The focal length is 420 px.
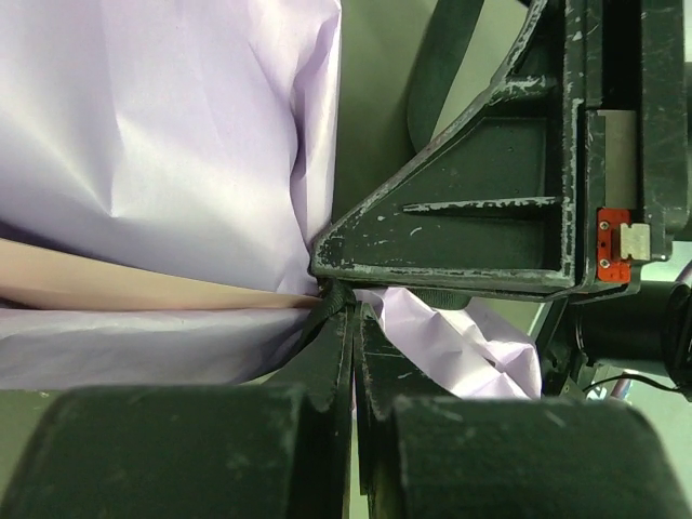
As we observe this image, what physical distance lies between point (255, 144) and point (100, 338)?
0.230ft

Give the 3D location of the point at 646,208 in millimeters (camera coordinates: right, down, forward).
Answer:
(75, -13, 106)

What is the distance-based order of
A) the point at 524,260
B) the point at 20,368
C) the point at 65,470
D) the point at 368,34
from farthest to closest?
1. the point at 368,34
2. the point at 524,260
3. the point at 20,368
4. the point at 65,470

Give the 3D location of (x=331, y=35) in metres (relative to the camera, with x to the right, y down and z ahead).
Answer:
(-0.007, -0.073, 0.136)

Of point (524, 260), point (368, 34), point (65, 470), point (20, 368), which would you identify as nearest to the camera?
point (65, 470)

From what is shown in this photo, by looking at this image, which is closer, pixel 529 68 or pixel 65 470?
pixel 65 470

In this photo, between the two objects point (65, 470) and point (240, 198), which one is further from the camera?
point (240, 198)

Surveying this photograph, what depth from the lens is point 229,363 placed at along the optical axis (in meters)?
0.134

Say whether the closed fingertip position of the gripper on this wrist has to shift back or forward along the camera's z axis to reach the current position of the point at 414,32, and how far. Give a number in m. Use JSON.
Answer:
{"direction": "forward", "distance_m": 0.076}

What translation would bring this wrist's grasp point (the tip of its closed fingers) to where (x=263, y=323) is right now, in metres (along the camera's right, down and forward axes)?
(-0.028, 0.001, -0.018)

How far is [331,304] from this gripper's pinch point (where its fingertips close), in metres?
0.015

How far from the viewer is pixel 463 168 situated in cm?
14.1

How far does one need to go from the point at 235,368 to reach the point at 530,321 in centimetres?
22.7

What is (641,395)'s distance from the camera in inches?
15.61

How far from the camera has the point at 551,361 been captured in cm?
29.7

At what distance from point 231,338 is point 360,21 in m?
0.165

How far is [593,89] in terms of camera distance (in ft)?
0.396

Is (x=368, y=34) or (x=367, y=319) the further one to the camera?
(x=368, y=34)

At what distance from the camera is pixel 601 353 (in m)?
0.290

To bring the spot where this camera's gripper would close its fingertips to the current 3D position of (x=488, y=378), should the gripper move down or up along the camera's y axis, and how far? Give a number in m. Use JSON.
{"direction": "down", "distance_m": 0.028}

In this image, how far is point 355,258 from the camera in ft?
0.473

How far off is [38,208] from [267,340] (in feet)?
0.232

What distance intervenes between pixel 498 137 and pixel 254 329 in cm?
10.1

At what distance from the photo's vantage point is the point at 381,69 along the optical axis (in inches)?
8.36

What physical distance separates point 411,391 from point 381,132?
0.195m

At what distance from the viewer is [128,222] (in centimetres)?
10.7

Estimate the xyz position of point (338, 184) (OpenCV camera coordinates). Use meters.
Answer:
(-0.006, -0.036, 0.200)
